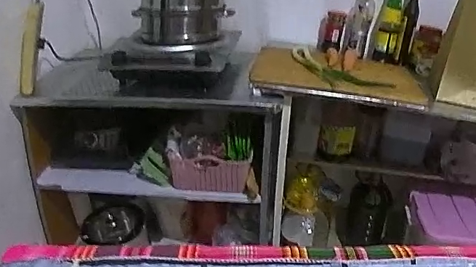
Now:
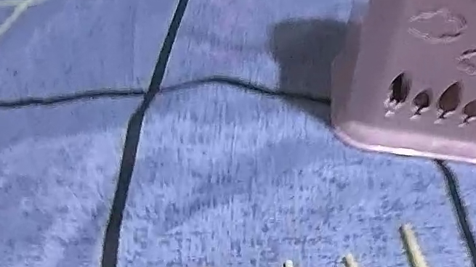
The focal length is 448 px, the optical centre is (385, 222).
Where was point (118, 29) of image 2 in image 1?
out of view
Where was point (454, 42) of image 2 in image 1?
out of view
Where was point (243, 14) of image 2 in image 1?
out of view
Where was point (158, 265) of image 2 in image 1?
out of view
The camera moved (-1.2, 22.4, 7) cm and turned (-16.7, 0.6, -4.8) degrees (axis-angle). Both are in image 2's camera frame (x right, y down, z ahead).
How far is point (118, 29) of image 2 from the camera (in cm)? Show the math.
Match in image 1: out of view, so can't triangulate
Depth ≈ 25.2 cm
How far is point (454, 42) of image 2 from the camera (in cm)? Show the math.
Match in image 1: out of view, so can't triangulate
Depth ≈ 19.6 cm
